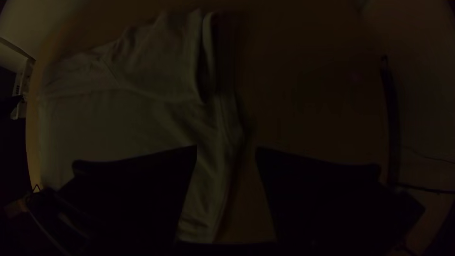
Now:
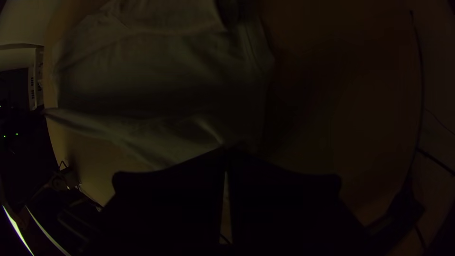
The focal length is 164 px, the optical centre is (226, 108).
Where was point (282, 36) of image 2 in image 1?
[253, 110]
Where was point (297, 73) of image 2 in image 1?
[264, 143]
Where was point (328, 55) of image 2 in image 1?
[293, 126]
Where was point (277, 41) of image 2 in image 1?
[249, 115]
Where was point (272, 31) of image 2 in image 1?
[245, 106]
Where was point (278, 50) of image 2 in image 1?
[249, 123]
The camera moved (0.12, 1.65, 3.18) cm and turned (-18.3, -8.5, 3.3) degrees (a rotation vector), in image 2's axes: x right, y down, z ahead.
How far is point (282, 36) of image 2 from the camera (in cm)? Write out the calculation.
Same point in image 1: (253, 110)
Lens distortion: too large to triangulate
Depth: about 16.8 cm
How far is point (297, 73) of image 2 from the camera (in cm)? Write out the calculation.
Same point in image 1: (264, 143)
Lens distortion: too large to triangulate
Depth: about 17.2 cm
